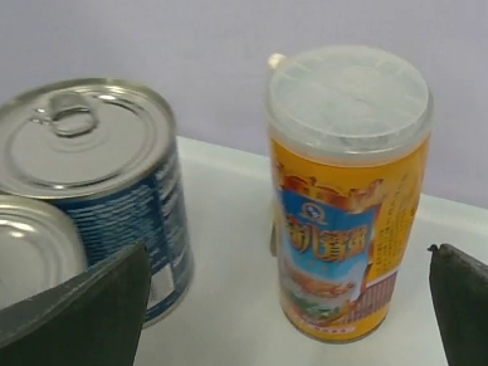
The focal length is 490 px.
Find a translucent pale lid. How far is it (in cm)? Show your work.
Location: (342, 102)
Edges: (267, 103), (433, 103)
Apparent span = 433 - 267 = 166 px
Physical span ≈ 6.2 cm
Depth = focal length * physical span / apparent span = 490 * 6.2 / 166 = 18.3 cm
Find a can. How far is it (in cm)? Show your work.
Location: (86, 146)
Edges: (25, 93), (189, 245)
Apparent span = sqrt((189 - 25)^2 + (245 - 93)^2) = 224 px
Physical span ≈ 11.1 cm
Depth = focal length * physical span / apparent span = 490 * 11.1 / 224 = 24.3 cm
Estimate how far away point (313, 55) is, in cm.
20.2
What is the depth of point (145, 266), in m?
0.14
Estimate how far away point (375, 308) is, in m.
0.26
